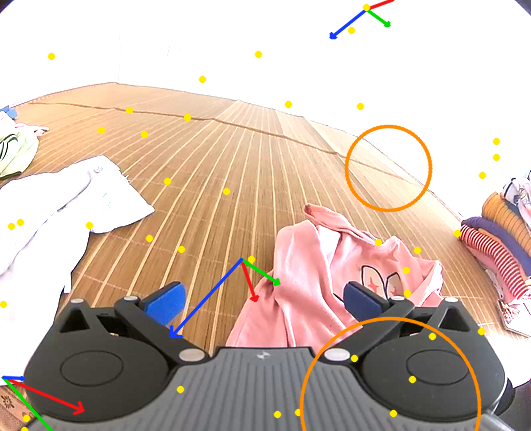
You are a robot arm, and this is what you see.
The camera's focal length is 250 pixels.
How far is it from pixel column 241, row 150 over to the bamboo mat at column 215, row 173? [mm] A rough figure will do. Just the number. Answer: 164
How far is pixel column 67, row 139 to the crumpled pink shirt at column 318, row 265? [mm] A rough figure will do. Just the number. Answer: 571
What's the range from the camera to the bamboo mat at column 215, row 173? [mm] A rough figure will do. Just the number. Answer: 418
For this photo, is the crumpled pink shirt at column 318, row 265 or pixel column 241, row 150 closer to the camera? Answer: crumpled pink shirt at column 318, row 265
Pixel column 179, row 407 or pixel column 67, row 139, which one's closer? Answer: pixel column 179, row 407
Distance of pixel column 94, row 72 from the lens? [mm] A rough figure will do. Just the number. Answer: 1093
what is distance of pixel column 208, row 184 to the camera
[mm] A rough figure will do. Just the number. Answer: 374
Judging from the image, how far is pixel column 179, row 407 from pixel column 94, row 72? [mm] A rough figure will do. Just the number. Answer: 1818
